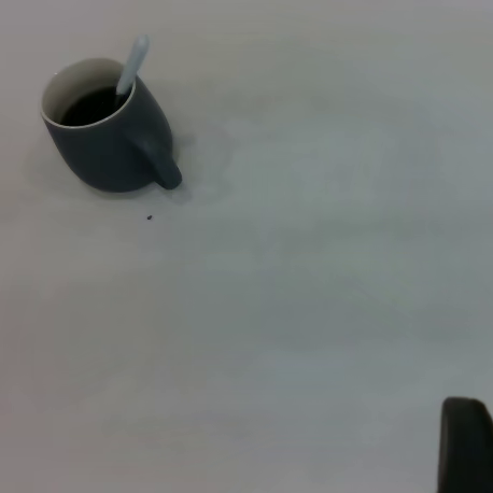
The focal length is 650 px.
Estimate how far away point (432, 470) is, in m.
0.463
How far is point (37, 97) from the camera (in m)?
0.668
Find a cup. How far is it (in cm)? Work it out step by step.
Pixel: (109, 151)
Endpoints: (62, 156), (159, 107)
Size in the image = sqrt((159 - 62)^2 + (156 - 107)^2) = 109 px
Actual size: about 9.3 cm
Distance = focal length * actual size / size in the image = 650 * 9.3 / 109 = 55.5 cm
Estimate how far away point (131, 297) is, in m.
0.547
